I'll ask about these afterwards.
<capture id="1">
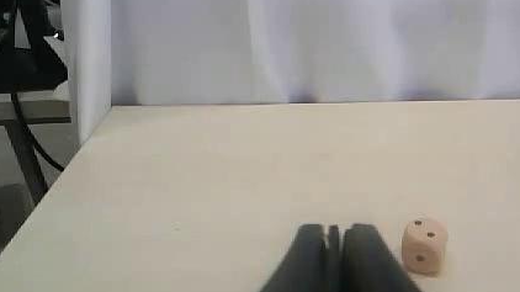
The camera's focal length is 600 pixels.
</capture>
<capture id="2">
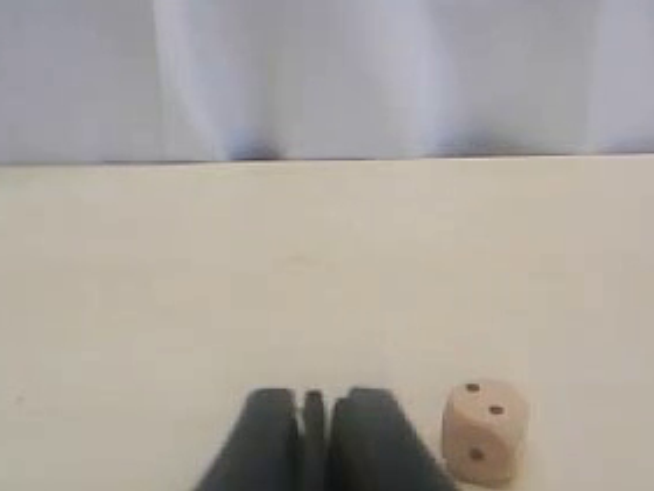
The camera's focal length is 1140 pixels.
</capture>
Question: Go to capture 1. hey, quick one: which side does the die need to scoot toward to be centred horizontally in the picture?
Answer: Left.

